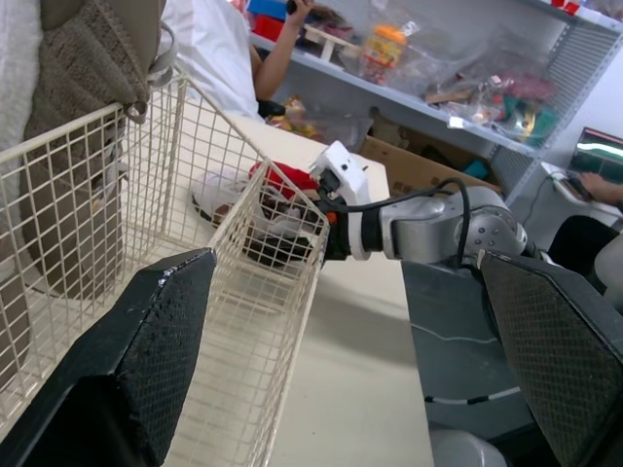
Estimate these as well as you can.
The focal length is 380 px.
Between the surface at (520,290) and the surface at (241,431), how far is it? Round it. 10 inches
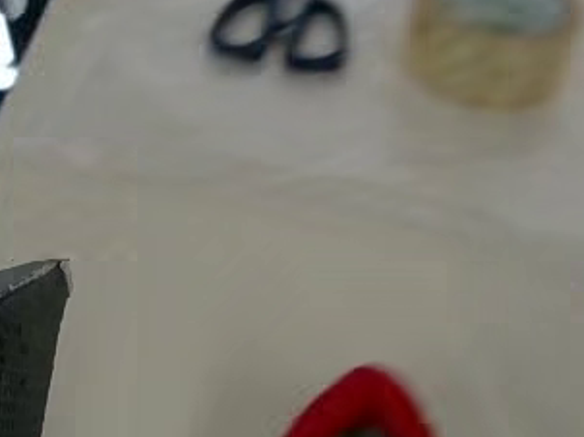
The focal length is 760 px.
Between the surface at (343,418) and the surface at (82,174), how far is it? Round it. 7 inches
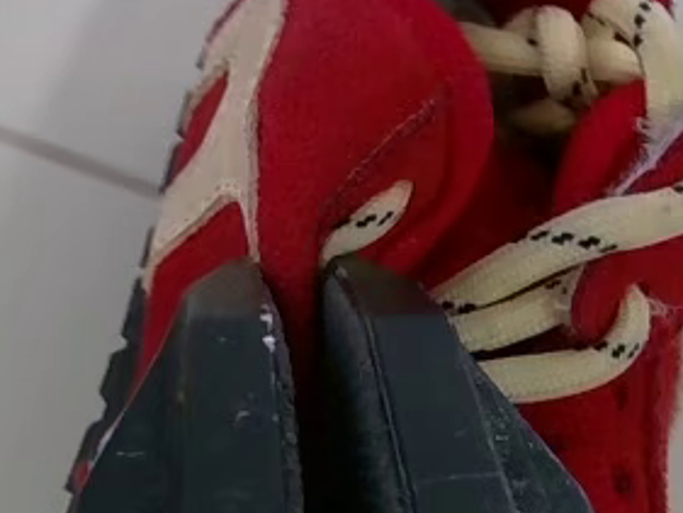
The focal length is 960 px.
Between the surface at (647,207) and the surface at (32,98), how far is it? Round it. 4 inches
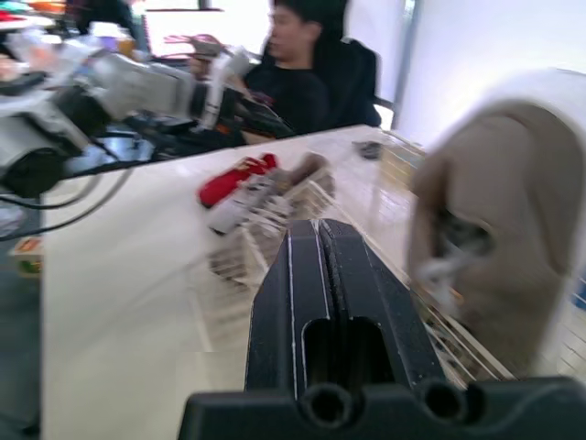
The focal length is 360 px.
Between the surface at (521,292) and the surface at (231,297), how far is it? Round it. 14 inches
